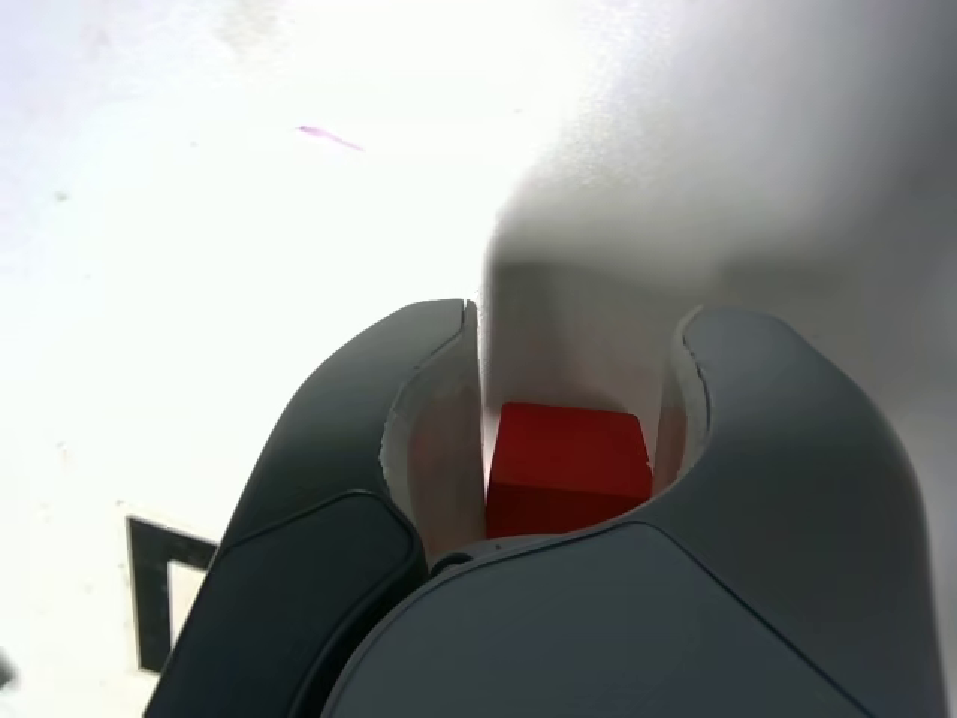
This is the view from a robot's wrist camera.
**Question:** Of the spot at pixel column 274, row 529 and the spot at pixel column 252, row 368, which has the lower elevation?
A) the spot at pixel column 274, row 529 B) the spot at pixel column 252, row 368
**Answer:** B) the spot at pixel column 252, row 368

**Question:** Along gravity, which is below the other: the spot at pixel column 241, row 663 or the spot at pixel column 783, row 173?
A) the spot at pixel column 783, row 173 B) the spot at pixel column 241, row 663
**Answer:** A) the spot at pixel column 783, row 173

